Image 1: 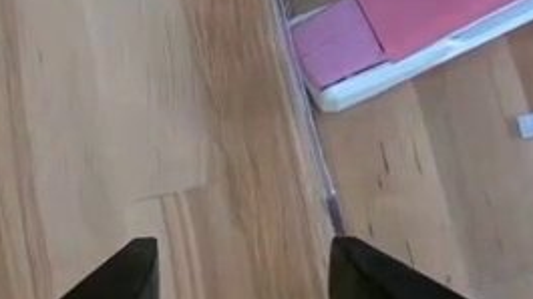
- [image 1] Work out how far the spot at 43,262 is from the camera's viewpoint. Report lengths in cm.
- 27.4 cm.
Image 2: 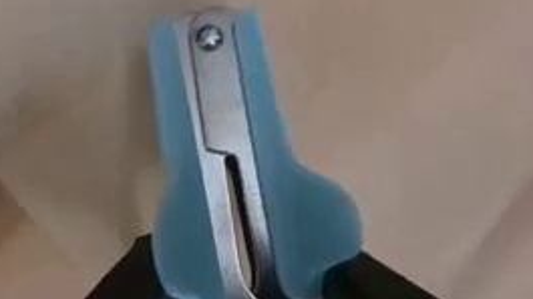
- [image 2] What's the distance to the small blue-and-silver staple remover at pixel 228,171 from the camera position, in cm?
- 10.8 cm.
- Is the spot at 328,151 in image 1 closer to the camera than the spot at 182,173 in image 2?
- No.
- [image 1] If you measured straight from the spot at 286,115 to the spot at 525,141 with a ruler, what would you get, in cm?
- 9.9 cm.
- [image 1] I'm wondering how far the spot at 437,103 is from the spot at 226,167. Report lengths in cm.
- 9.4 cm.
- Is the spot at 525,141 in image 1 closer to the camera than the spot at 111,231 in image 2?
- No.
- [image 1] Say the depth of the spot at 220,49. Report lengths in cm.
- 29.4 cm.
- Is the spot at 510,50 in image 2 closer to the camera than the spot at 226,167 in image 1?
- Yes.
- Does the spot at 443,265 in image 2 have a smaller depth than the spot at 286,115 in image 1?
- Yes.
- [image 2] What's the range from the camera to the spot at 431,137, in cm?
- 13.9 cm.
